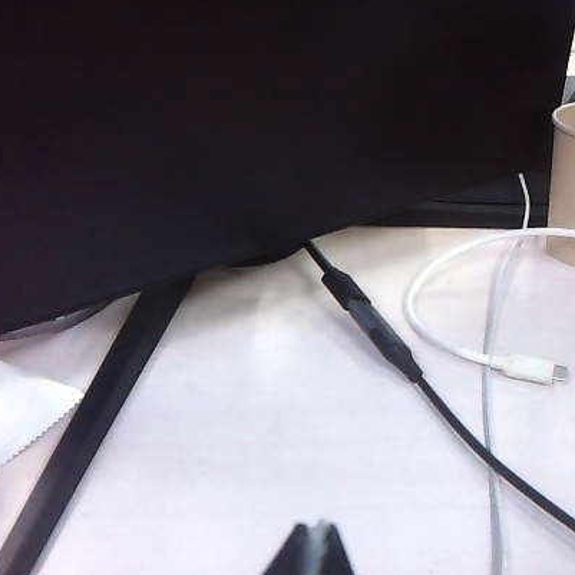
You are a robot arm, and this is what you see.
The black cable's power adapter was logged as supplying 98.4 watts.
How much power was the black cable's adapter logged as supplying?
It was logged as supplying 98.4 watts.

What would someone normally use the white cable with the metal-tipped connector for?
Charging devices or transferring data

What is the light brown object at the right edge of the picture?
It looks like a cup, only partly in view.

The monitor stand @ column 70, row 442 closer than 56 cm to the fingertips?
yep

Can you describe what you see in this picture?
A large black screen on a dark leg stands on a pale tabletop, with black and white cables, a tan cup at the right and a white cloth or paper with a jagged edge at the left.

